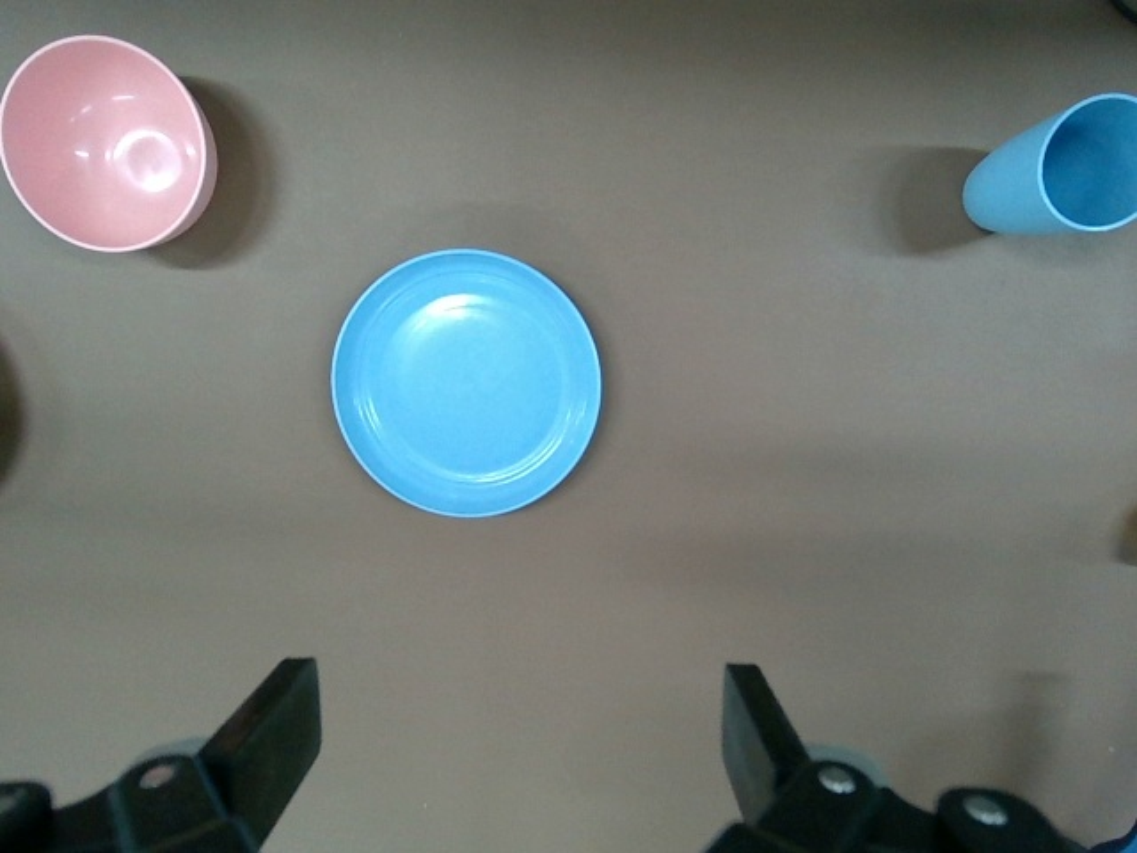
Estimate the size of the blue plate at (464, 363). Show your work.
True size ≈ 19.9 cm
Edges: (466, 249), (466, 516)
Apparent size = 516 - 249 = 267 px
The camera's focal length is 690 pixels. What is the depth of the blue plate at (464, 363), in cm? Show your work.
Distance = focal length × true size / apparent size = 690 × 19.9 / 267 = 51.4 cm
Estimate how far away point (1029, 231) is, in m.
0.464
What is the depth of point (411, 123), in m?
0.496
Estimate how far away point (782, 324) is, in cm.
52.1
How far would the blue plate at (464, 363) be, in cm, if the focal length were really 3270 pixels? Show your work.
Distance = focal length × true size / apparent size = 3270 × 19.9 / 267 = 243.7 cm
